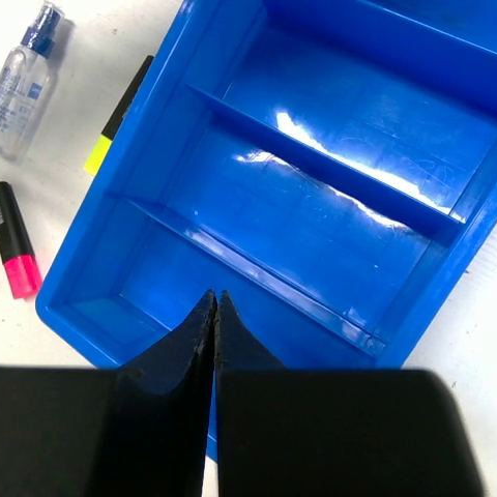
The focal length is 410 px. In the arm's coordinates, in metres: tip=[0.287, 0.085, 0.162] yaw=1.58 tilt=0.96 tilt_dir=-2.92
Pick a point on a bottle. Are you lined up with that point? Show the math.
Bottle: at (18, 84)
Where the gripper would land if lowered straight down: (273, 288)
Offset right in the picture: about -0.222 m
Offset up in the picture: about 0.167 m
Picture right, in the arm's axes = (cos(yaw), sin(yaw)) = (cos(1.58), sin(1.58)) = (-0.009, 1.000)
Picture up, in the arm's axes = (-sin(yaw), cos(yaw)) = (-1.000, -0.009)
Move = offset right * picture right + offset up * picture up = -0.222 * (-0.009, 1.000) + 0.167 * (-1.000, -0.009) = (-0.165, -0.224) m
Target = tip + move = (0.287, 0.085) + (-0.165, -0.224) = (0.122, -0.139) m
Distance to move = sqrt((-0.165)^2 + (-0.224)^2) = 0.278 m
Lined up (within 0.02 m)? 0.278 >= 0.02, so no
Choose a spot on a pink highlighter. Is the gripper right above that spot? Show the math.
Pink highlighter: at (11, 250)
Where the gripper would land if lowered straight down: (273, 288)
Offset right in the picture: about -0.238 m
Offset up in the picture: about 0.028 m
Picture right, in the arm's axes = (cos(yaw), sin(yaw)) = (cos(1.58), sin(1.58)) = (-0.009, 1.000)
Picture up, in the arm's axes = (-sin(yaw), cos(yaw)) = (-1.000, -0.009)
Move = offset right * picture right + offset up * picture up = -0.238 * (-0.009, 1.000) + 0.028 * (-1.000, -0.009) = (-0.026, -0.238) m
Target = tip + move = (0.287, 0.085) + (-0.026, -0.238) = (0.261, -0.153) m
Distance to move = sqrt((-0.026)^2 + (-0.238)^2) = 0.239 m
Lined up (within 0.02 m)? 0.239 >= 0.02, so no
